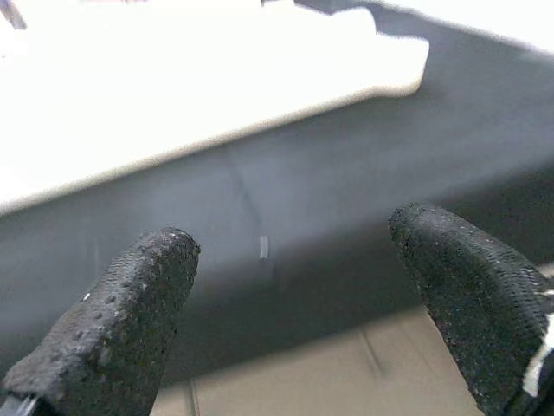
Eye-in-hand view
**Which has the larger depth value, the spot at pixel [453, 195] or the spot at pixel [495, 336]? Answer in a sentence.**
In terms of distance to the camera, between the spot at pixel [453, 195] and the spot at pixel [495, 336] the larger belongs to the spot at pixel [453, 195].

**Which has the larger depth value, the spot at pixel [88, 215] or the spot at pixel [266, 275]? Answer in a sentence.**
In terms of distance to the camera, between the spot at pixel [88, 215] and the spot at pixel [266, 275] the larger belongs to the spot at pixel [88, 215].

**Which has the larger depth value, the spot at pixel [226, 203] or the spot at pixel [451, 293]? Answer in a sentence.**
In terms of distance to the camera, between the spot at pixel [226, 203] and the spot at pixel [451, 293] the larger belongs to the spot at pixel [226, 203].

